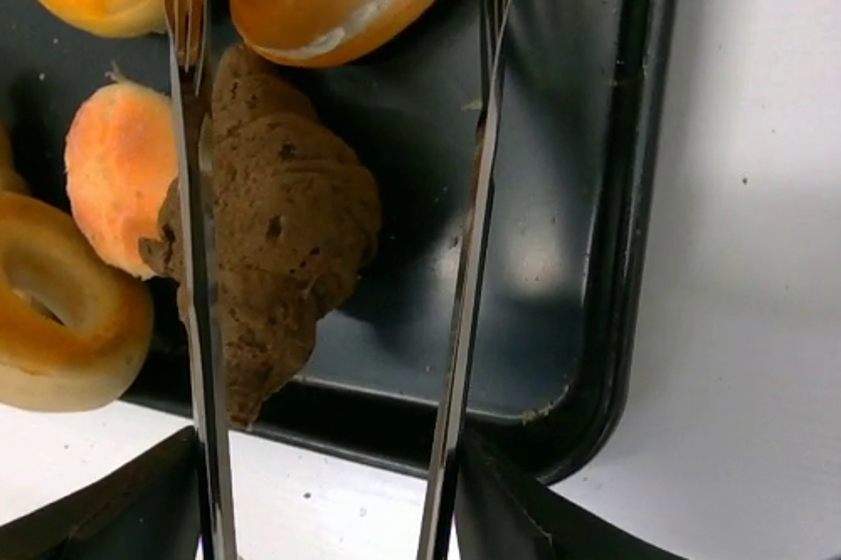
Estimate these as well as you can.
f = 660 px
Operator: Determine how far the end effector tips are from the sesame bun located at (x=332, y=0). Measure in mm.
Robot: Roughly 115 mm.
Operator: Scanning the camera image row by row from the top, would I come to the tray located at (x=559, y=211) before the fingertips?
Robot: Yes.
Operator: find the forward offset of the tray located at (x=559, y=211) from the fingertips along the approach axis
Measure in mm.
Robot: It's 74 mm.
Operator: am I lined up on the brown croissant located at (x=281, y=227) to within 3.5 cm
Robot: yes
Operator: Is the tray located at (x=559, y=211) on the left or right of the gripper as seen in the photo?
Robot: I'd say right.
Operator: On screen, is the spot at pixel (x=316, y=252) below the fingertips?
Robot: No.
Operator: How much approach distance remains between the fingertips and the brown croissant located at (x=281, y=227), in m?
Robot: 0.061 m more.
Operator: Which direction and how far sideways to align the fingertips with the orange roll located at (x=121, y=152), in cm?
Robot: Close to 7.5 cm left.
